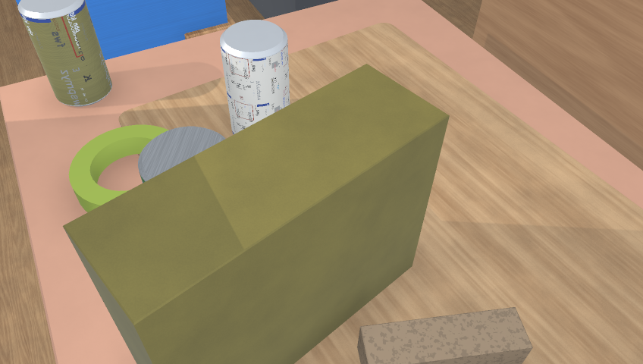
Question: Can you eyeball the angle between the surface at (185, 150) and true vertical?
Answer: About 90 deg.

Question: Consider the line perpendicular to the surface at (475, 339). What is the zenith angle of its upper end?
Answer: About 0 deg.

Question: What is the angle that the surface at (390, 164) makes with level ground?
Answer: About 90 deg.

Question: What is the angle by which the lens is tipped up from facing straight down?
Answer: About 43 deg.

